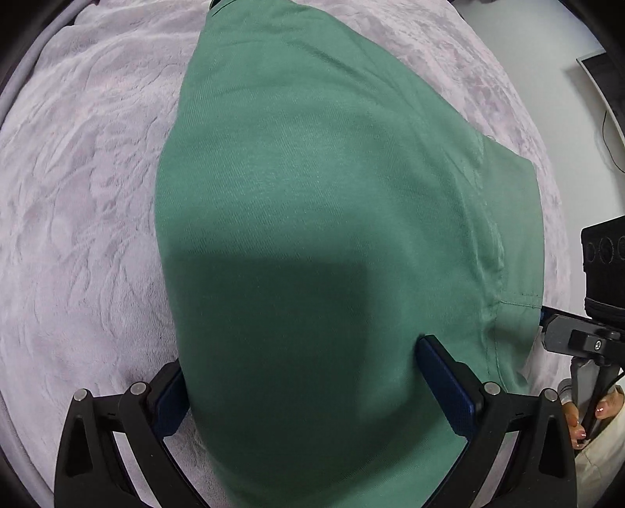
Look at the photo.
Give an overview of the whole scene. A green piece of folded cloth lies on a pale lavender, plush-looking surface, with two dark gripper jaws reaching in from the bottom. On the right, part of another black device and someone's fingers are visible, with a light floor beyond.
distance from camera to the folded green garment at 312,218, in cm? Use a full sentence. Along the camera's viewing axis, the folded green garment at 312,218 is 8.1 cm out.
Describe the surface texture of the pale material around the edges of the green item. It looks soft and plush, with an embossed, crinkled pattern.
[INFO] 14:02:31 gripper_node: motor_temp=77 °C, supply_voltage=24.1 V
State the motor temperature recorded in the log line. The recorded motor temperature is 77 °C.
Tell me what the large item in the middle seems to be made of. It seems to be made of woven fabric with stitched seams.
